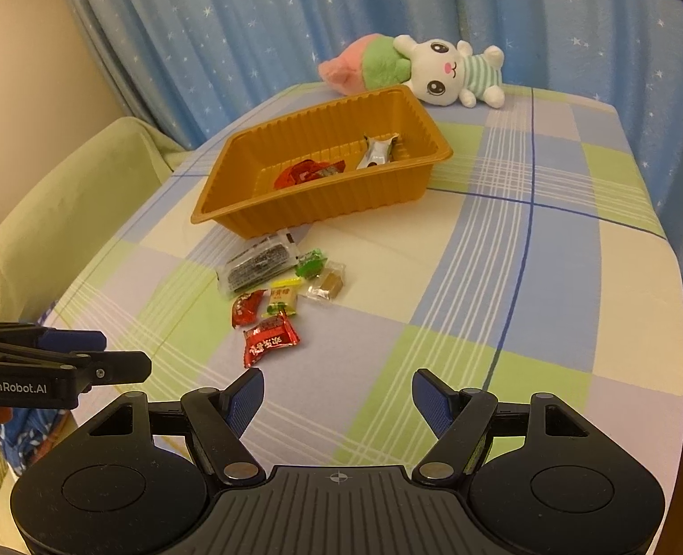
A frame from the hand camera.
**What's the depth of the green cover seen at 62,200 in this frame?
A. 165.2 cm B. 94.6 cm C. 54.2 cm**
B.

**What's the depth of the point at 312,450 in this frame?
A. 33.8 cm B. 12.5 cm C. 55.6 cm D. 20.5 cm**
D.

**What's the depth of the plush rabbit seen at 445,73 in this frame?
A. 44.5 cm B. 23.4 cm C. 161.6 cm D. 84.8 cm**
A.

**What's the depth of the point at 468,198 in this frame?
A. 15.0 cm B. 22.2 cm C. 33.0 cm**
C.

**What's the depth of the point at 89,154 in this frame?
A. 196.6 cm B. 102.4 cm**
B.

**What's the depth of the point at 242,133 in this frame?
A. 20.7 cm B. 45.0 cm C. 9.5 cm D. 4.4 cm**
B.

